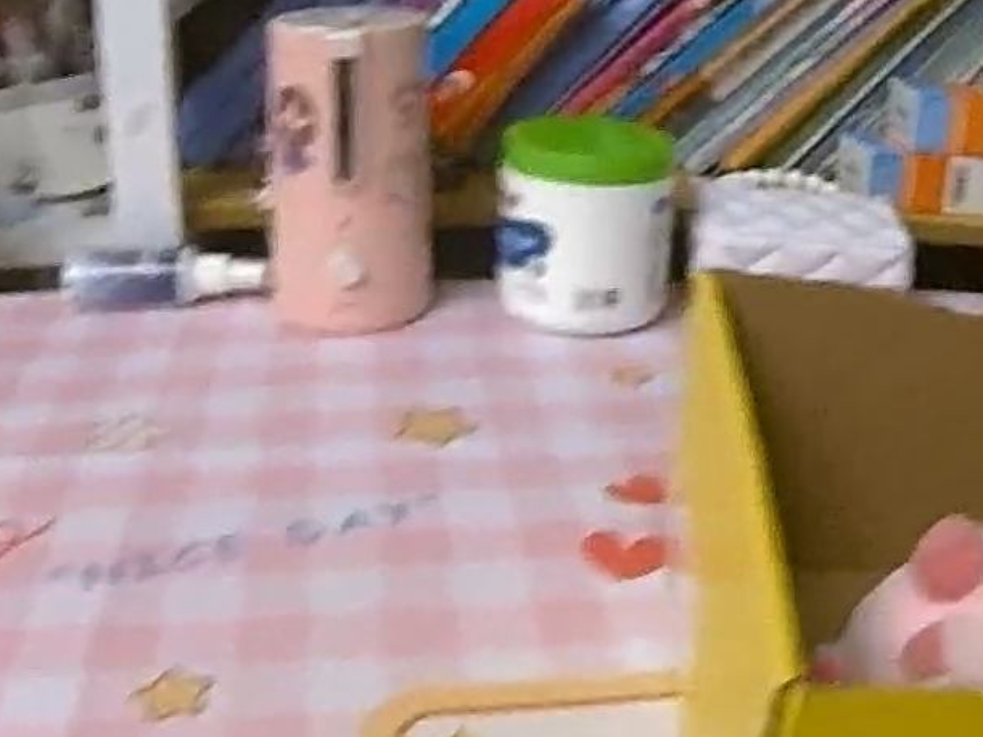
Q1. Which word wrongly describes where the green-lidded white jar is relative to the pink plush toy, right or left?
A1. right

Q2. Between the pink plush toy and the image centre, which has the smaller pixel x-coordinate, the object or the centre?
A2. the centre

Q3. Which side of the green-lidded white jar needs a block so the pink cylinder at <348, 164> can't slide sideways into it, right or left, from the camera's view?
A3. left

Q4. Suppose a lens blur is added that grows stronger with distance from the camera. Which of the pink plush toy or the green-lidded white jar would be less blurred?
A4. the pink plush toy

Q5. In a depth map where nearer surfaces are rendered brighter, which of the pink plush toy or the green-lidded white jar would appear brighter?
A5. the pink plush toy

